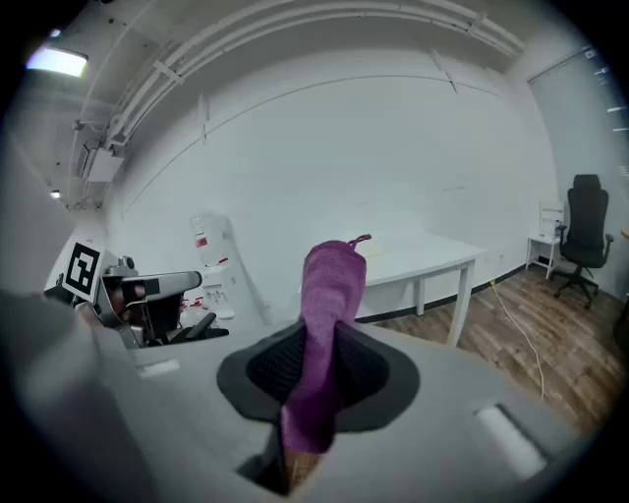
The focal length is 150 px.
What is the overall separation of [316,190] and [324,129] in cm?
50.5

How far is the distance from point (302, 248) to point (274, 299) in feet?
1.943

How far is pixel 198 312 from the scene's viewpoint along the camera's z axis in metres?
1.255

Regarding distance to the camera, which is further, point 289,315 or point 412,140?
point 289,315

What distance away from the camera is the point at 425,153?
910 mm

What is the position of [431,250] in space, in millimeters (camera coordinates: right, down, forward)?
(641, 5, 692)

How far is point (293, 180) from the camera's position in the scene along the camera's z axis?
110.6 cm

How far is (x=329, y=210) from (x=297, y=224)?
0.281 meters

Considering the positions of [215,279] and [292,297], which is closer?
[215,279]

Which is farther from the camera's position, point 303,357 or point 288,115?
point 288,115

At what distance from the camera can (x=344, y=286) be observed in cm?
11.2

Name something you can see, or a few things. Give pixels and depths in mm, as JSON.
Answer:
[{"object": "purple cloth", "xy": [328, 295], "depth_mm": 106}]

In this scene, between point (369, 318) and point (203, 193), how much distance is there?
203.7 cm

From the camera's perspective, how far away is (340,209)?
1111 millimetres

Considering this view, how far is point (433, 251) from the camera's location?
2.203 feet

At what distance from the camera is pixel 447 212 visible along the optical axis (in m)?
0.987

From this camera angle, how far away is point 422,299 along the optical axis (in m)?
1.176

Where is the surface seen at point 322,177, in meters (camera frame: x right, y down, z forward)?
(0.060, -0.552, 1.072)
